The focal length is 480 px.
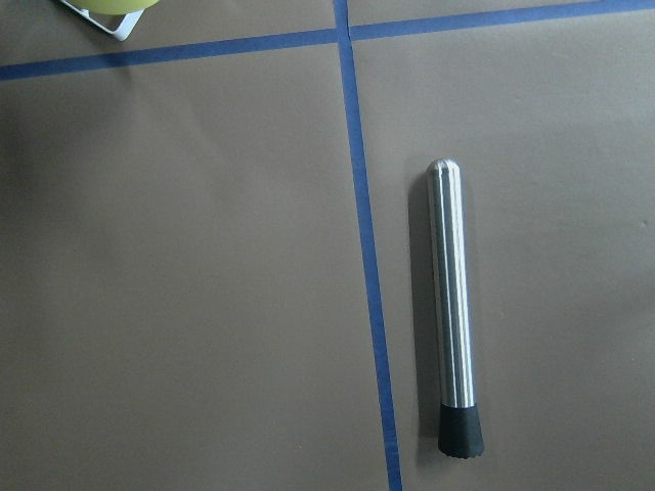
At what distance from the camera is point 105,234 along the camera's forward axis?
0.34 m

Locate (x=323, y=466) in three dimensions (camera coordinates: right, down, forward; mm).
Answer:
(-3, 163, 356)

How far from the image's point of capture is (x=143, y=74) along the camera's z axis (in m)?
0.33

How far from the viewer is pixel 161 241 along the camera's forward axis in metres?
0.34

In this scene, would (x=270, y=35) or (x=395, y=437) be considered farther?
(x=395, y=437)

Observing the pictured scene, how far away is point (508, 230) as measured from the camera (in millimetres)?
350

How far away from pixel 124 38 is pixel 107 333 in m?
0.21

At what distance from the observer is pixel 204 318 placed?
1.131ft

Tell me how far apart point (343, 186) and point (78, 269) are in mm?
198

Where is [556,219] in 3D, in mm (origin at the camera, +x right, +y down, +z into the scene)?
(168, -21, 350)

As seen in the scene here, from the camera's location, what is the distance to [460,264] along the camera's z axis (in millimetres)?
337

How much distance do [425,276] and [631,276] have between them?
156mm

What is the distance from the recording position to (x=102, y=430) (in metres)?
0.35

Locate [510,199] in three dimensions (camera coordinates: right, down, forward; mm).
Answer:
(133, -35, 348)

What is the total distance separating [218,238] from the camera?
1.121ft

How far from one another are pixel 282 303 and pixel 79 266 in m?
0.15

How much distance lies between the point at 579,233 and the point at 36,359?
406 mm

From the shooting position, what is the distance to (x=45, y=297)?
0.34 meters

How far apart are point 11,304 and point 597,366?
43.2 centimetres

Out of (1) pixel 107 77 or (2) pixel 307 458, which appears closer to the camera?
(1) pixel 107 77
